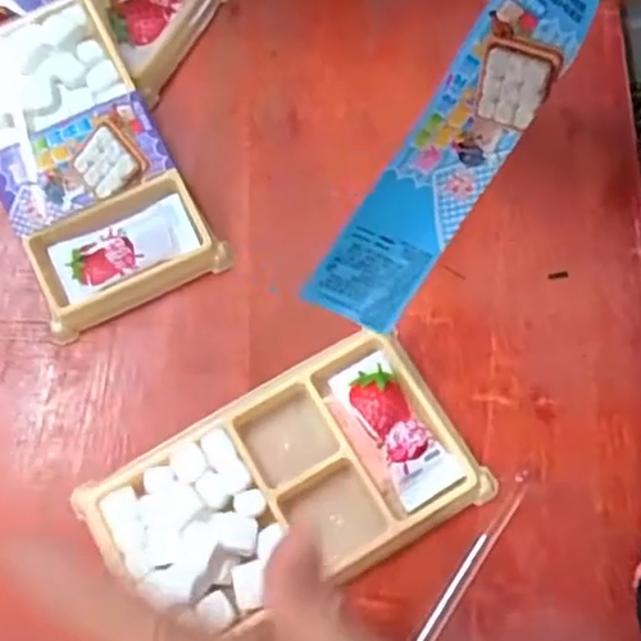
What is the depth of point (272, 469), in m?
0.272
